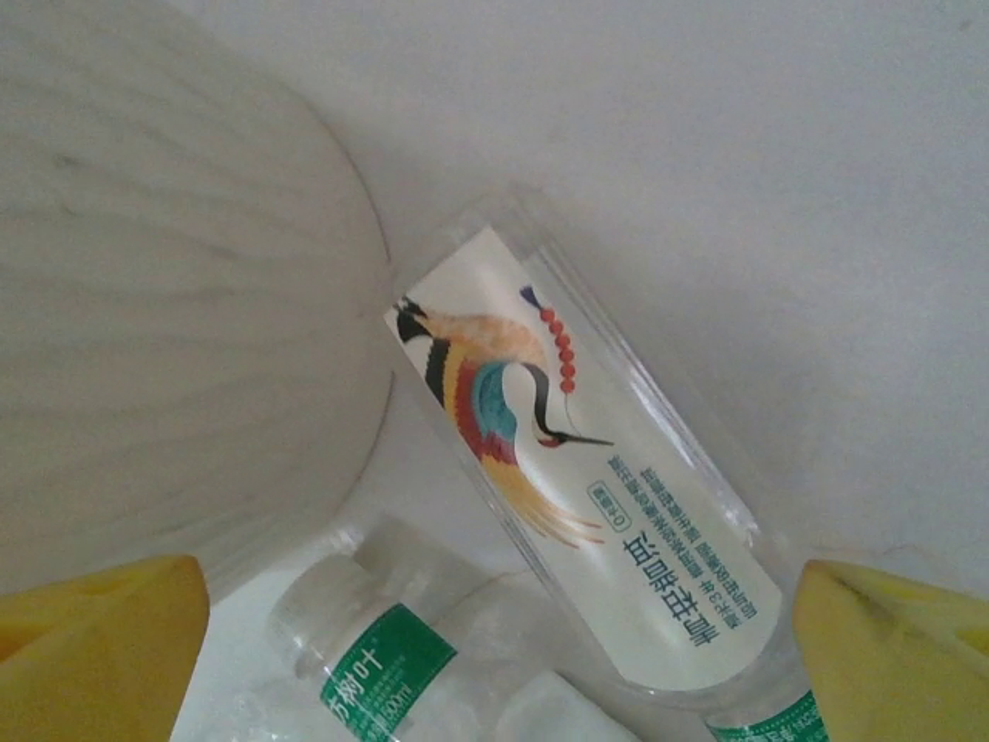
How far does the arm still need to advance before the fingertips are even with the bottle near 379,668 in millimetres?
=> About 61 mm.
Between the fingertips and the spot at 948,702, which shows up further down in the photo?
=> The spot at 948,702.
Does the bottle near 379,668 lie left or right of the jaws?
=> Left.
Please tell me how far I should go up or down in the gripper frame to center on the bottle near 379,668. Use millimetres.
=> Down 100 mm.
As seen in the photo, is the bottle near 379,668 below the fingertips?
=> Yes.
